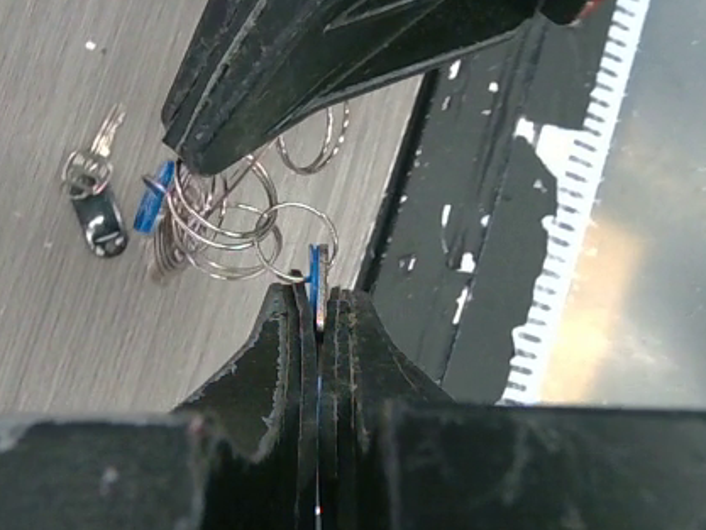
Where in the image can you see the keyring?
(227, 215)

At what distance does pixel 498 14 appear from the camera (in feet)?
0.457

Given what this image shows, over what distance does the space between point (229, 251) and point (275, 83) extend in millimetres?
280

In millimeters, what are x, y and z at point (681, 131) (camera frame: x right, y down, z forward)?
(226, -92, 455)

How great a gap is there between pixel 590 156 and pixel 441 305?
14.2cm

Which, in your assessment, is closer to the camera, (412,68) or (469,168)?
(412,68)

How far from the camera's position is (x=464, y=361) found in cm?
42.4

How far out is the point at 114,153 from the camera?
1.207ft

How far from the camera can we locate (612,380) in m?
0.451

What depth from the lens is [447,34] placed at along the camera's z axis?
13.8 centimetres

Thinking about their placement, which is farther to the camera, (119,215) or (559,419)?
(119,215)

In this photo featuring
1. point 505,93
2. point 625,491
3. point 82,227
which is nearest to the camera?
point 625,491

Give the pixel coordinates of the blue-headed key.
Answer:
(319, 261)

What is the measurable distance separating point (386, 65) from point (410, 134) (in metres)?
0.281

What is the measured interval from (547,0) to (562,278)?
0.323 meters

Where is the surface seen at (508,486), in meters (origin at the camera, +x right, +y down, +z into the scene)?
(0.008, 0.011, 0.033)

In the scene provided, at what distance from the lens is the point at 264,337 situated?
107 millimetres

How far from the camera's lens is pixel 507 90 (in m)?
0.422

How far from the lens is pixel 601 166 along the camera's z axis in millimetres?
441

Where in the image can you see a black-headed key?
[100,220]
